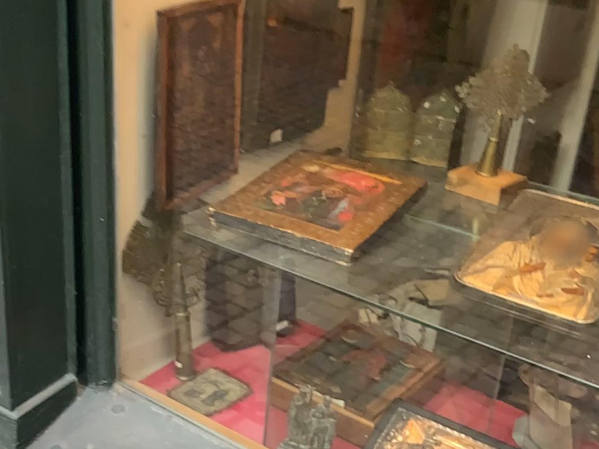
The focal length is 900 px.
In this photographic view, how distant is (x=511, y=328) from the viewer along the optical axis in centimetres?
129

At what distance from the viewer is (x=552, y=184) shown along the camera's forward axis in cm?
114

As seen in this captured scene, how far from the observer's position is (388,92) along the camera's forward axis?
48.9 inches

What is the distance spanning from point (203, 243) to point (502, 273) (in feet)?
2.15

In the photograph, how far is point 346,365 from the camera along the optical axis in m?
1.87

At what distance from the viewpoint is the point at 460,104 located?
46.7 inches

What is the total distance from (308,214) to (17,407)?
2.06ft

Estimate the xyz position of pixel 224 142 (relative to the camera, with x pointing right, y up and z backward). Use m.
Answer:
(-0.15, 0.16, -1.78)

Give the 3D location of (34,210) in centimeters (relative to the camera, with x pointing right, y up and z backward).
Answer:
(-44, 2, -148)

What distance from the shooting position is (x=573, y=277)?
1365 mm

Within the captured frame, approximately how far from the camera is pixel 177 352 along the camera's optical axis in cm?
188

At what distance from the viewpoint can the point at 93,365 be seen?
5.63 ft

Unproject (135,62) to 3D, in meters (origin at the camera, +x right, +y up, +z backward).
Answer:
(-0.28, 0.28, -1.55)

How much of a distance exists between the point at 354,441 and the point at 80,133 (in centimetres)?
73

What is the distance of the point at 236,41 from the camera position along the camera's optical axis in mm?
1709
